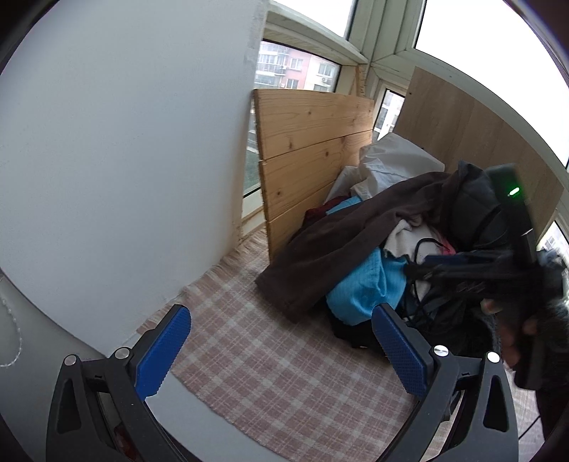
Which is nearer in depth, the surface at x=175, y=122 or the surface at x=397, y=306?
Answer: The surface at x=175, y=122.
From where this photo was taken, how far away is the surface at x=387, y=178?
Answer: About 361 mm.
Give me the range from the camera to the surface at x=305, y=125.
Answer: About 279 mm.
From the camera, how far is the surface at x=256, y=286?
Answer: About 321 mm.
